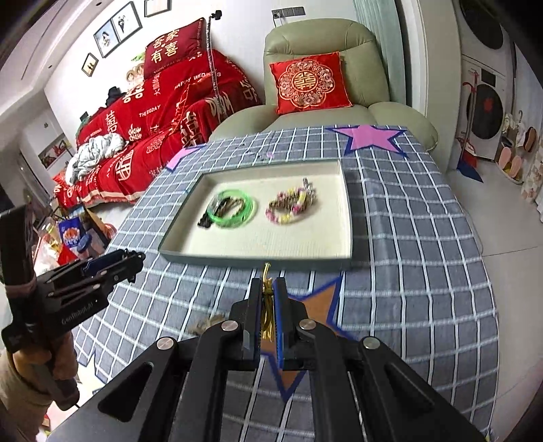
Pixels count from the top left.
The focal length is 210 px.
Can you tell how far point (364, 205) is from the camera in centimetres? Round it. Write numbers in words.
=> thirty-one centimetres
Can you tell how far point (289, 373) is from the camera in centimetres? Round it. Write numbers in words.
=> nineteen centimetres
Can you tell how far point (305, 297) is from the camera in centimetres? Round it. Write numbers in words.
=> twenty-four centimetres
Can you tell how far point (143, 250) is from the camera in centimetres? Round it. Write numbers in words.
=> thirty-seven centimetres
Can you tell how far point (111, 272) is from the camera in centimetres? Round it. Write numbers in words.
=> fifteen centimetres
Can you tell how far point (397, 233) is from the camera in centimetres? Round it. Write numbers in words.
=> twenty-six centimetres
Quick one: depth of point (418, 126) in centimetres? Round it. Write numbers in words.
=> fifty-four centimetres
